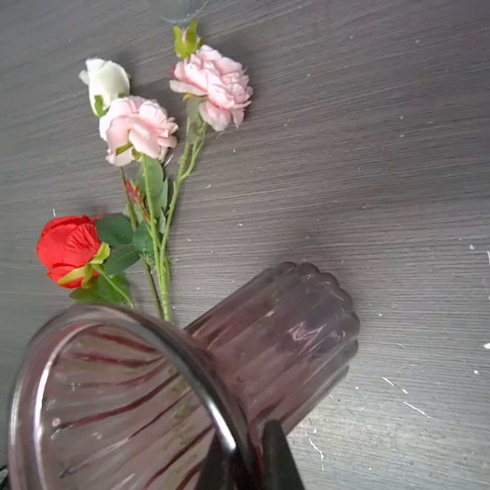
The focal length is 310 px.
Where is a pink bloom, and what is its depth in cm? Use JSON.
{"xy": [136, 123], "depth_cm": 30.6}
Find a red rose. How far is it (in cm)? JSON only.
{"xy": [68, 244], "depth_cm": 34.0}
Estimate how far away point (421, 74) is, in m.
0.257
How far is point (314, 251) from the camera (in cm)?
28.5
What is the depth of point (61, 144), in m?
0.425
